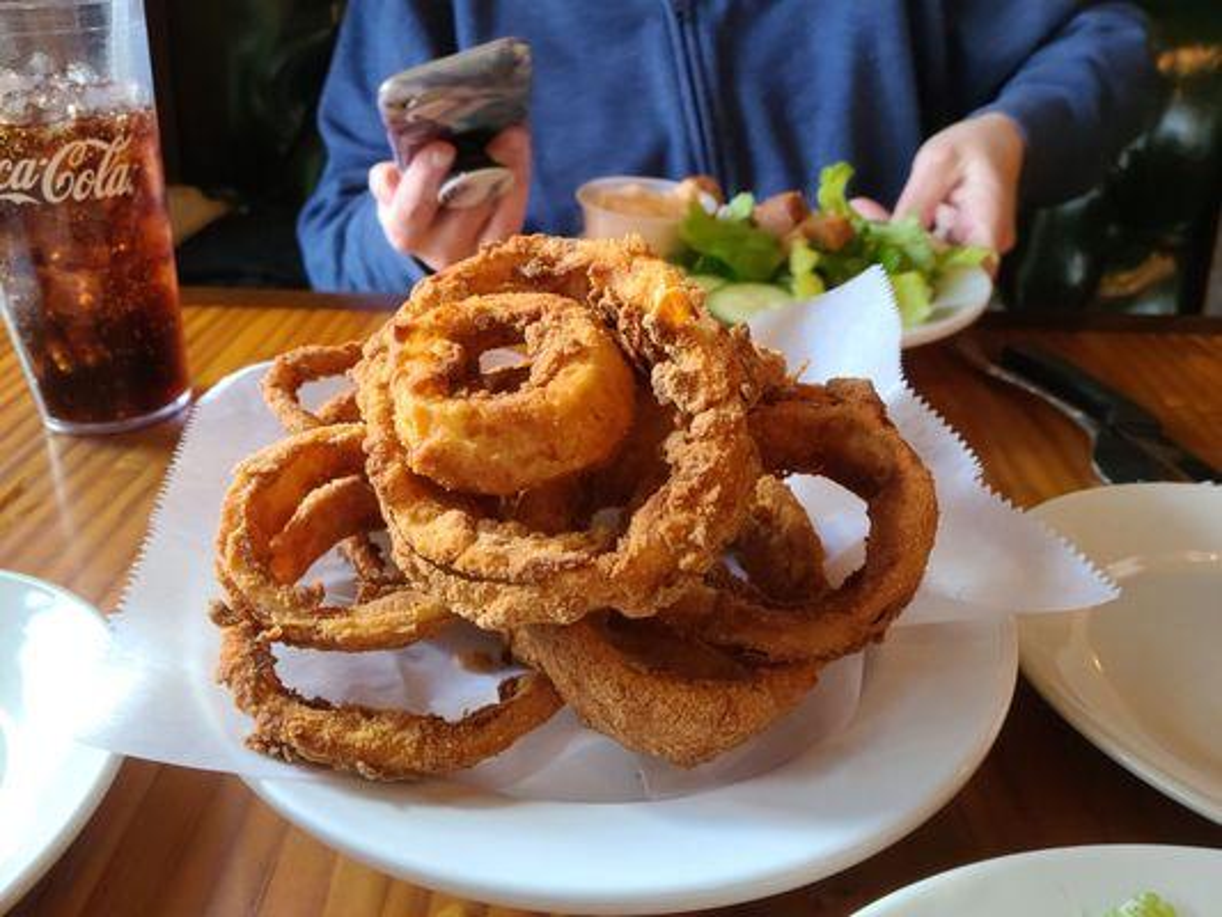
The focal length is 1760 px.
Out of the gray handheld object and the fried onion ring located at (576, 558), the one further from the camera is the gray handheld object.
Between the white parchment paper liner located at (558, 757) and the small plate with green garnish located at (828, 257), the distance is 462 mm.
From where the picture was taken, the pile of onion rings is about 535 mm away.
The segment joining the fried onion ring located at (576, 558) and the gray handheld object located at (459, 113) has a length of 386 mm.
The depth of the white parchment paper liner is 535 mm.
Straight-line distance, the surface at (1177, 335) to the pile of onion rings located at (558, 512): 450 mm.
